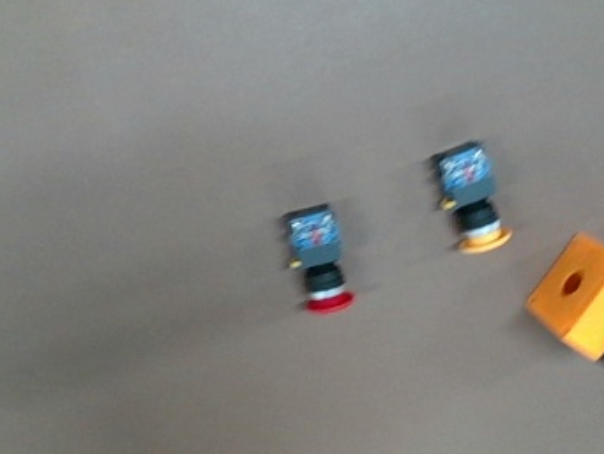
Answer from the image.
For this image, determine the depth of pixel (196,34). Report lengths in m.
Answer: Its depth is about 0.486 m.
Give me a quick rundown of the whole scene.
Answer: Two push-button style parts lie on a plain grey-brown surface, one with a red cap and one with a yellow-orange cap. An orange block with a hole in it is partly cut off at the right edge.
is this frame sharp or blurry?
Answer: Fairly blurry
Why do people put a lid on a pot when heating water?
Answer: The lid traps heat and steam, so the water boils faster.
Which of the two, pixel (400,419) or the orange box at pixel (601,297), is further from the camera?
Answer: The farther one is pixel (400,419).
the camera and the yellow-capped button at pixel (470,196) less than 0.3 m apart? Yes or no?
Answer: no
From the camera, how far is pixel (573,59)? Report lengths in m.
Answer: It's 0.509 m away.
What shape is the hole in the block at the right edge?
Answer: It's a round hole.
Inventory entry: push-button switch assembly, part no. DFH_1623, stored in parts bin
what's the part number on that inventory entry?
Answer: DFH_1623
